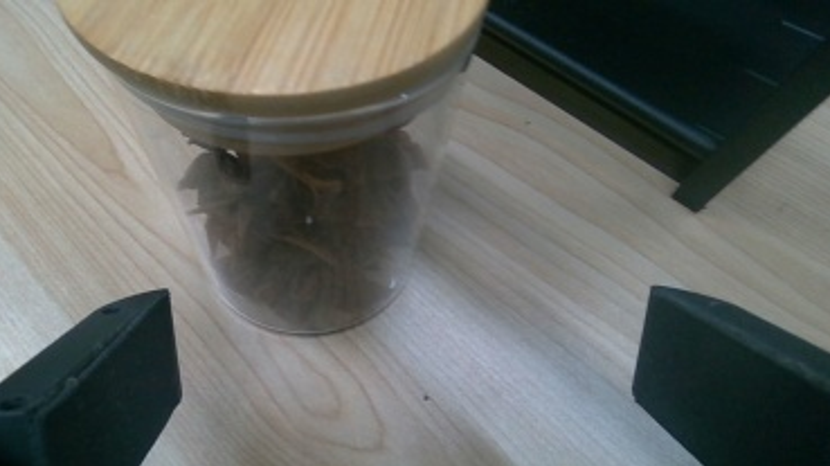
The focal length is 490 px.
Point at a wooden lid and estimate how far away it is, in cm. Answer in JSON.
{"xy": [246, 57], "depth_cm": 6.3}
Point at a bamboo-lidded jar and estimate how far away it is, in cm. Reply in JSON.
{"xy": [302, 84], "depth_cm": 6.2}
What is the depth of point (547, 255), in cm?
15.2
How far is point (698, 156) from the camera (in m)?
0.154
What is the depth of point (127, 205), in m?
0.154
